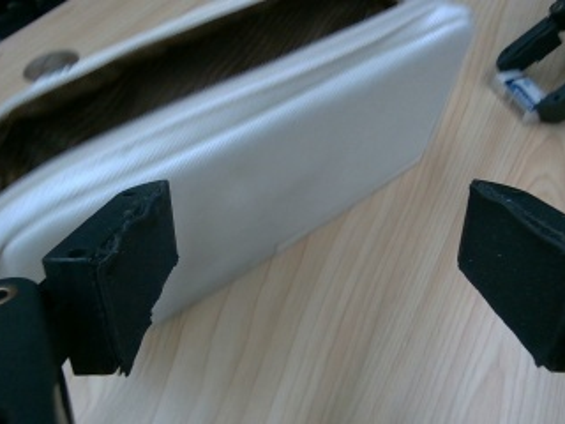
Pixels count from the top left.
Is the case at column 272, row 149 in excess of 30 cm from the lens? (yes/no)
no

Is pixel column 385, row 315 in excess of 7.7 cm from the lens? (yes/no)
yes

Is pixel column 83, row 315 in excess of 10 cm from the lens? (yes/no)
no

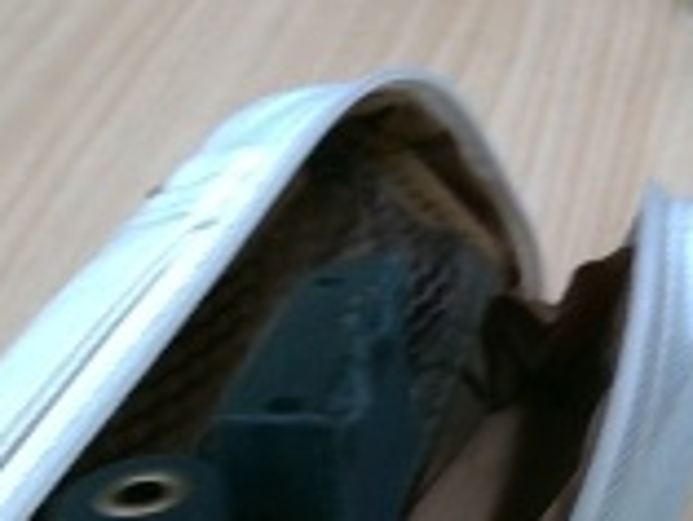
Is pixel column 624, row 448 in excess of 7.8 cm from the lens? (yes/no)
yes

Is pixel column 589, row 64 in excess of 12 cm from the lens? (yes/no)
yes

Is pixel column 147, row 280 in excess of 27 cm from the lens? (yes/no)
no

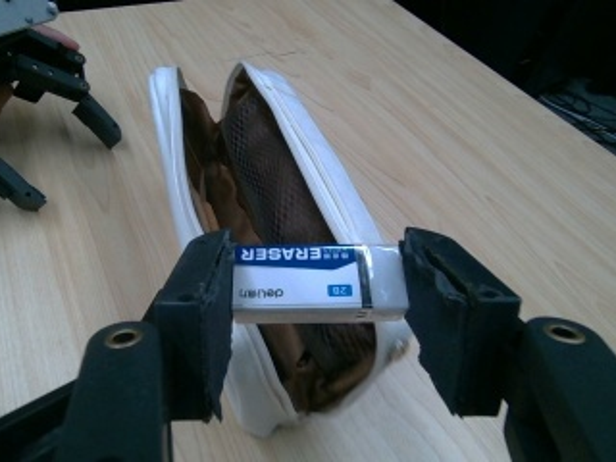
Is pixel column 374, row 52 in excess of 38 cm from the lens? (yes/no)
yes

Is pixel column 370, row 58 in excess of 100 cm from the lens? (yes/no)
no

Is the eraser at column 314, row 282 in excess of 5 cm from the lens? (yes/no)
yes

